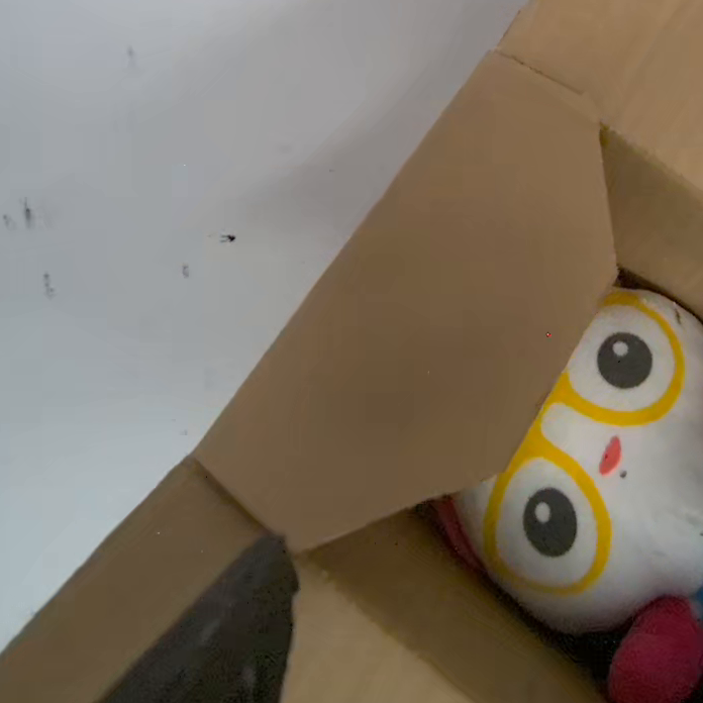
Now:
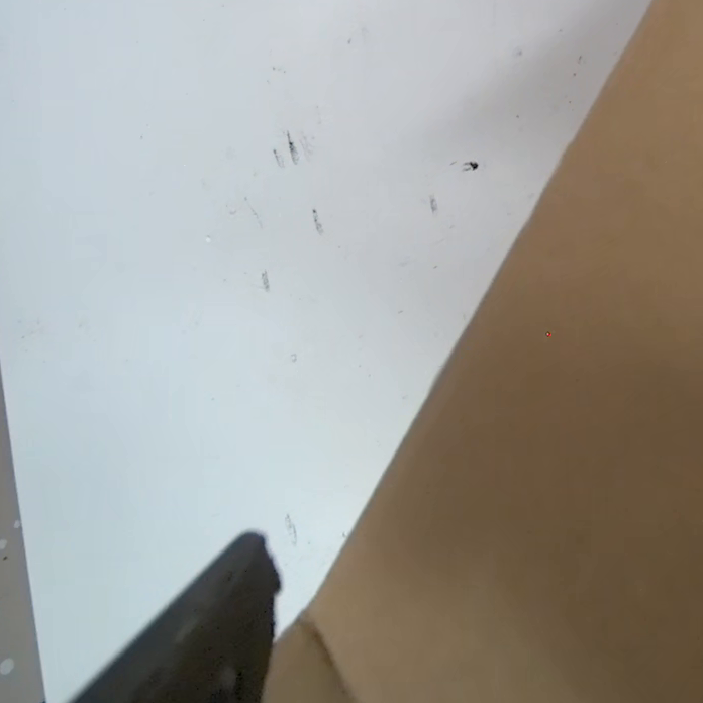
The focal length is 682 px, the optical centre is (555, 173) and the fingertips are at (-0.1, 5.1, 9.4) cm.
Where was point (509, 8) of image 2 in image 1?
[281, 117]
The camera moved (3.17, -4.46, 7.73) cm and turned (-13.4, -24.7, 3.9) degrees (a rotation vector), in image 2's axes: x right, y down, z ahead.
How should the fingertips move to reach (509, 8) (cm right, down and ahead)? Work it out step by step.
Match in image 1: (281, 117)
Lens distortion: small
Without the rotation = (281, 117) rotated by (13.4, 24.7, -3.9) degrees = (576, -33)
Parallax in x = 576 - 509 = 67 px
Pixels from centre = 576 - 555 = 21 px
Depth = (focal length * move right - pixels from centre * move ahead) / parallax = (682 * 3.17 - 21 * 7.73) / 67 = (2161.94 - 162.33) / 67 = 1999.61 / 67 = 29.8 cm
Right of the camera ≈ -2.0 cm
Down from the camera ≈ -6.8 cm
From the fingertips = (right, down, depth) - fingertips = (-2.0, -6.8, 29.8) - (-0.1, 5.1, 9.4) = (-1.9, -11.9, 20.4) cm
Is that point where the fingertips would close? no
